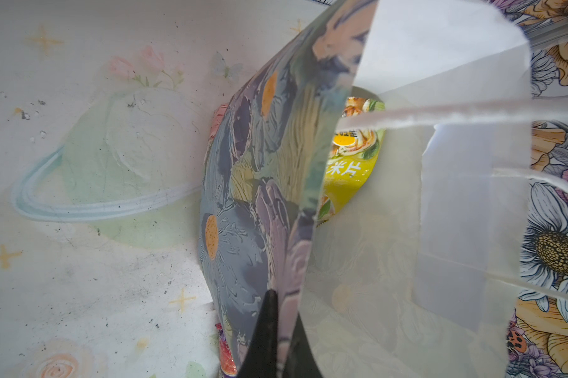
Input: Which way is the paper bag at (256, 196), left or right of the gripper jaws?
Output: Left
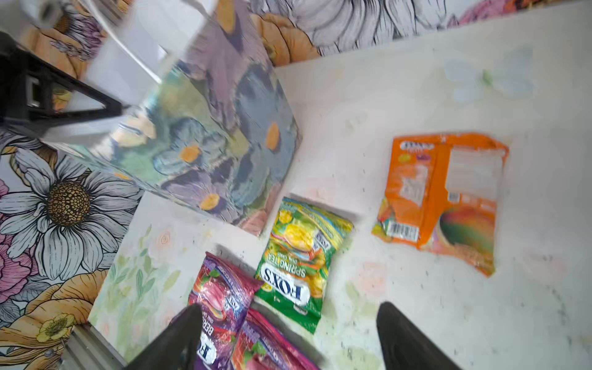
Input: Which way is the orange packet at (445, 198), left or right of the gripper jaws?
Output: Right
